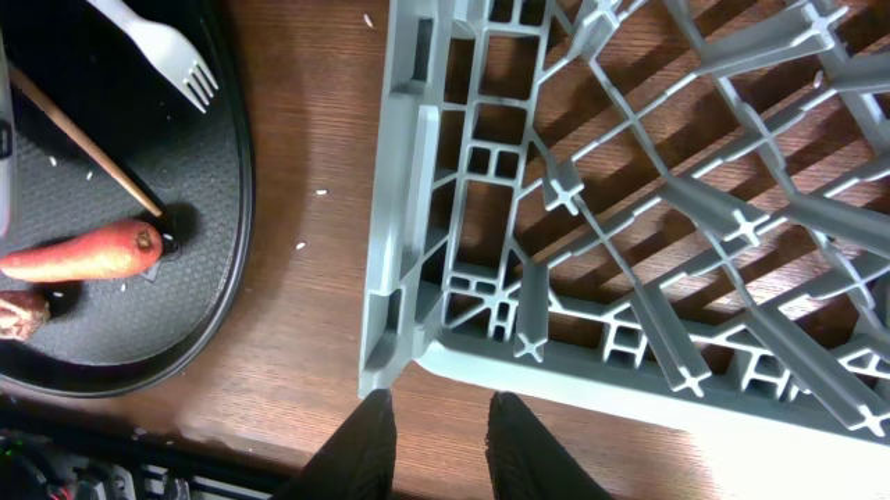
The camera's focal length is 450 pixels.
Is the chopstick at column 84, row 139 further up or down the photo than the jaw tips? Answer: up
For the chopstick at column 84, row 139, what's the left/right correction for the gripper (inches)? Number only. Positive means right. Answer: -8.8
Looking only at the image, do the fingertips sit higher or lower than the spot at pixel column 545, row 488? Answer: higher
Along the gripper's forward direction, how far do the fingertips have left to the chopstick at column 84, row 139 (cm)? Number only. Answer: 20.7
